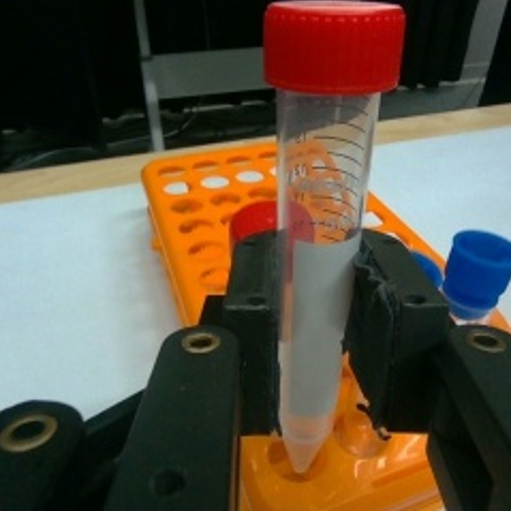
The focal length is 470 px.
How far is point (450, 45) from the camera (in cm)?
238.4
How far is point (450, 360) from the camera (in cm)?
7.0
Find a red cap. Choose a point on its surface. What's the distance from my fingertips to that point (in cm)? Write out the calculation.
Where the fingertips would meet: pixel (311, 285), depth ≈ 11.4 cm
Red cap: pixel (332, 43), depth ≈ 6.5 cm
Forward = object depth - fingertip depth = 6.5 - 11.4 = -4.9 cm
Right of the fingertips ≈ -0.1 cm
Down from the fingertips ≈ -3.7 cm
Total distance = √(forward² + right² + down²) = √((-4.9)² + (-0.1)² + (-3.7)²) = 6.1 cm
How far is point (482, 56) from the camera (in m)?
2.56
